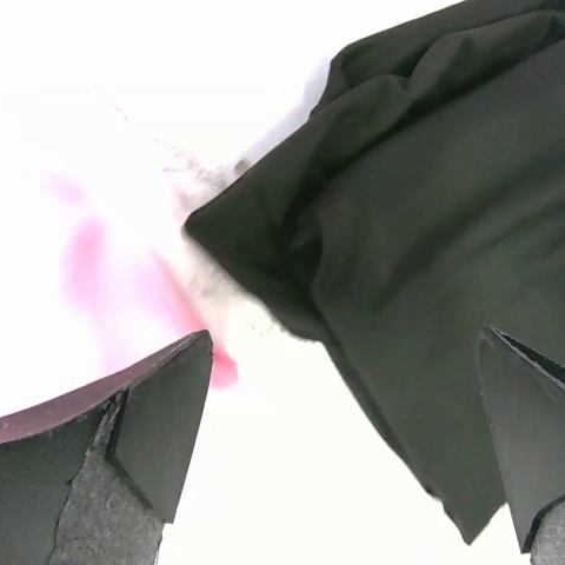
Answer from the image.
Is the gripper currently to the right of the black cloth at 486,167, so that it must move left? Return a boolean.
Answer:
false
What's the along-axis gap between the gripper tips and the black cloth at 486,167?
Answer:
8.6 centimeters
